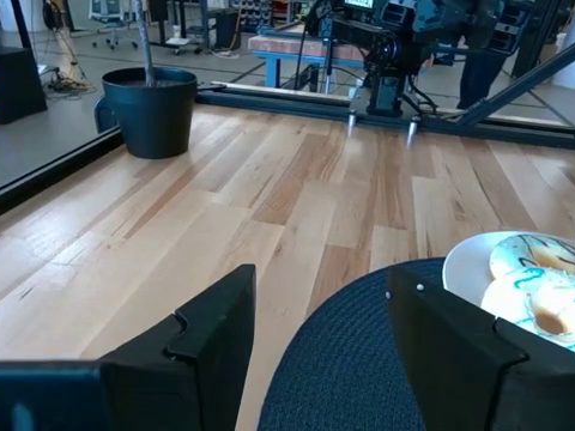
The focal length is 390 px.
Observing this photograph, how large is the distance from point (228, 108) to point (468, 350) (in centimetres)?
74.1

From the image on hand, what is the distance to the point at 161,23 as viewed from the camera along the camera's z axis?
429.6cm

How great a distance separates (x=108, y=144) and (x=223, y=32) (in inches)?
170.61

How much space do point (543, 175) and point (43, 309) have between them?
0.62 m

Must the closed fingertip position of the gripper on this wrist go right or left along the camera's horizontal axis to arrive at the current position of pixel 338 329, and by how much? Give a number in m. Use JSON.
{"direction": "right", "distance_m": 0.025}

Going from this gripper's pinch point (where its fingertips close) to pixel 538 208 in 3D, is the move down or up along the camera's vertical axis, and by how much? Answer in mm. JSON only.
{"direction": "up", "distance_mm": 28}

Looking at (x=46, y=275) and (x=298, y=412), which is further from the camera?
(x=46, y=275)

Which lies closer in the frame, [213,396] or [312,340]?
[213,396]

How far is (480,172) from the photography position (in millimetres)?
545

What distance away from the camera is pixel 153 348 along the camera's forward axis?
61 millimetres

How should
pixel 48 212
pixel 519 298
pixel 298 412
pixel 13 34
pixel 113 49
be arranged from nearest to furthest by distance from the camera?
pixel 298 412 < pixel 519 298 < pixel 48 212 < pixel 13 34 < pixel 113 49

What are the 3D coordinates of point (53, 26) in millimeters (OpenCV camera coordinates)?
(-2566, -2067, 4283)

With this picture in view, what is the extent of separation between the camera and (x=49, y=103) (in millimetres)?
3655

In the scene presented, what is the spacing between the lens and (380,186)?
0.49 meters

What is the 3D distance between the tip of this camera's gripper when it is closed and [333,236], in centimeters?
28.3

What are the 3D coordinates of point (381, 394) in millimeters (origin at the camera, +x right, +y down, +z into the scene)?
(58, 111, 237)

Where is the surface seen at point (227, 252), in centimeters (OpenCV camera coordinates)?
(-5.6, 3.4, 36.1)

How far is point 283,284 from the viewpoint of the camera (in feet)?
1.07

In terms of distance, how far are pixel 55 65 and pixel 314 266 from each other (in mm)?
4675

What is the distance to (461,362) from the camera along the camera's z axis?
2.75 inches

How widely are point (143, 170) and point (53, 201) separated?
113 mm

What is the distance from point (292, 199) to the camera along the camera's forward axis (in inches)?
17.86

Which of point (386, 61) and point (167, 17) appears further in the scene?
point (167, 17)

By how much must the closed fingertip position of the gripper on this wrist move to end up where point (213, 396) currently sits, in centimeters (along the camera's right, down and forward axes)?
(-2.5, 1.1, -4.3)

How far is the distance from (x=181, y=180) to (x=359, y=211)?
222 mm

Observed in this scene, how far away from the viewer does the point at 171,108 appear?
505mm

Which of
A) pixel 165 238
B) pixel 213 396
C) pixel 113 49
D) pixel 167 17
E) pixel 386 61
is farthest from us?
pixel 113 49
